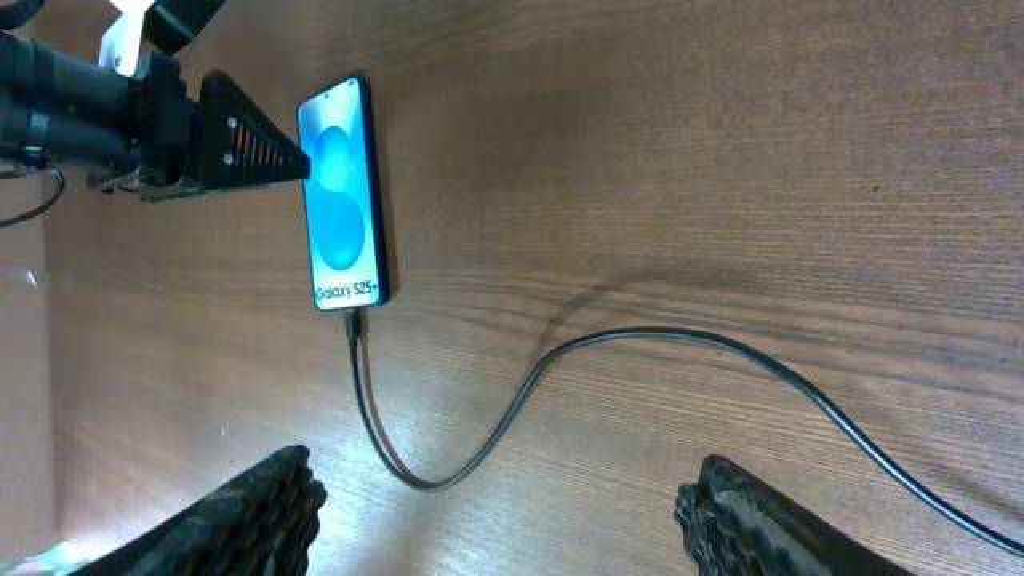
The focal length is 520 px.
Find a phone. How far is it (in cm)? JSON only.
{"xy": [336, 117], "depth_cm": 36.8}
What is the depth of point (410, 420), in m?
0.352
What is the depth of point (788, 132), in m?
0.222
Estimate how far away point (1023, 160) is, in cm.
18.2
